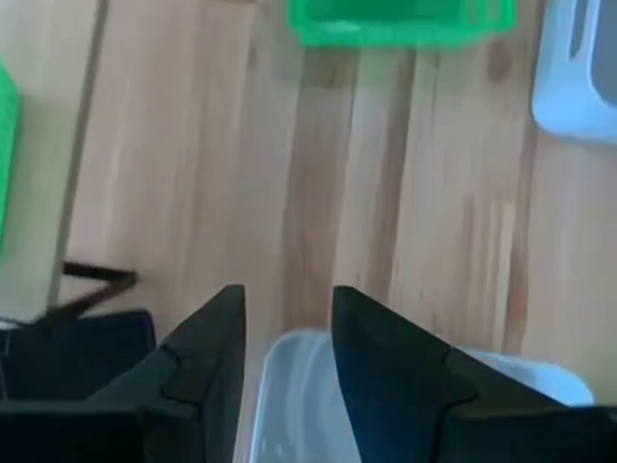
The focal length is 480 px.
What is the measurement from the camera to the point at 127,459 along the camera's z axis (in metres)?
0.03

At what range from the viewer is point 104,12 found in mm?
233

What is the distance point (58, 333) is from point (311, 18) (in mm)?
320

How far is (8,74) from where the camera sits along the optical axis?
7.94 inches

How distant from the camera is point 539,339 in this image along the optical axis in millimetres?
383

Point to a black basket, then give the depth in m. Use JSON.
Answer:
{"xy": [51, 363], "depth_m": 0.353}

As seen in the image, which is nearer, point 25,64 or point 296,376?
point 25,64

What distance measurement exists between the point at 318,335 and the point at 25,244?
0.732ft

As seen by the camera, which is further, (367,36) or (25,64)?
(367,36)

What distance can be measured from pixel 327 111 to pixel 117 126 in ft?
0.55

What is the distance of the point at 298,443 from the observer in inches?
14.40

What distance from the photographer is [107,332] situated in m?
0.36

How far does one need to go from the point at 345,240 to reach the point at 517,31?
0.21 m

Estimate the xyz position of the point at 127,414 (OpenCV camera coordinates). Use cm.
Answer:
(-1.3, 1.3, 3.3)

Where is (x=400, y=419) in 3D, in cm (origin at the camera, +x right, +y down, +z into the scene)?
(1.3, 2.8, 7.3)

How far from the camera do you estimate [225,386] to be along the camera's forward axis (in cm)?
7.0

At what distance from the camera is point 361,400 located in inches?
3.45

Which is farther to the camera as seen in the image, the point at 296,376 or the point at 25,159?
the point at 296,376
